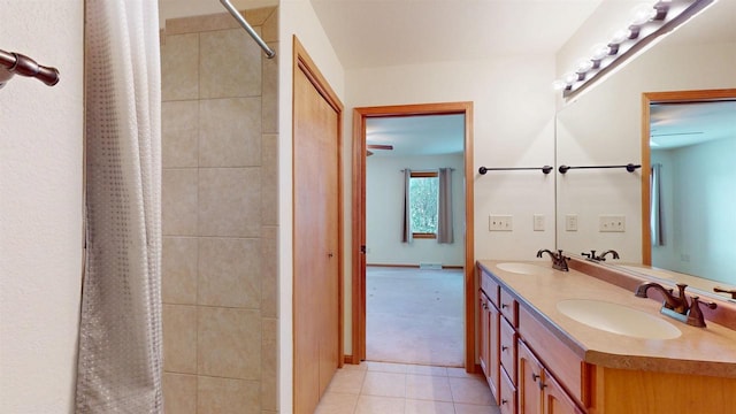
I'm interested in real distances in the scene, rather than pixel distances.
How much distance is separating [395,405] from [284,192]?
1513mm

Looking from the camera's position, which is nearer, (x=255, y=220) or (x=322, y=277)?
(x=255, y=220)

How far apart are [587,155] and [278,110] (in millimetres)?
1912

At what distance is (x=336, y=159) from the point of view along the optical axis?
7.74 ft

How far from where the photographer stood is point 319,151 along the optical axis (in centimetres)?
193

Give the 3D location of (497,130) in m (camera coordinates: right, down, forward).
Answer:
(0.98, -0.58, 2.38)

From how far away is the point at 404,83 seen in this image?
2.48 metres

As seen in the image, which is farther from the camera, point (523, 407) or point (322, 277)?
point (322, 277)

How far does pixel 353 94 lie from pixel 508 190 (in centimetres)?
142

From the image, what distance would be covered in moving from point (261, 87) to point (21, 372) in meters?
1.18

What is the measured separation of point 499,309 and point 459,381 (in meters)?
0.79

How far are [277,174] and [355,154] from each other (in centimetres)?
121

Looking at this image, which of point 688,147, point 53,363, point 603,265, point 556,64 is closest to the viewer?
point 53,363

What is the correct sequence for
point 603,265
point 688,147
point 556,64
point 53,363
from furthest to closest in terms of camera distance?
point 556,64 → point 603,265 → point 688,147 → point 53,363

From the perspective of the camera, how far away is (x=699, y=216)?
1.21 m

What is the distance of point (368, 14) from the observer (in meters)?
1.85

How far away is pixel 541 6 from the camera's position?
1.79 m

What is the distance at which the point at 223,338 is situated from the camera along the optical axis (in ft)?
4.61

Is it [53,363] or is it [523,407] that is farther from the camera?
[523,407]

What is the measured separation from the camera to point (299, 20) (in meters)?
1.59

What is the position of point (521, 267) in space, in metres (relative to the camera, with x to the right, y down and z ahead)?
(1.07, 0.42, 2.19)

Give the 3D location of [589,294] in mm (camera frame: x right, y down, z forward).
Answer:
(1001, 398, 1418)

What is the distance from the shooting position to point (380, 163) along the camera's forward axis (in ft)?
22.5
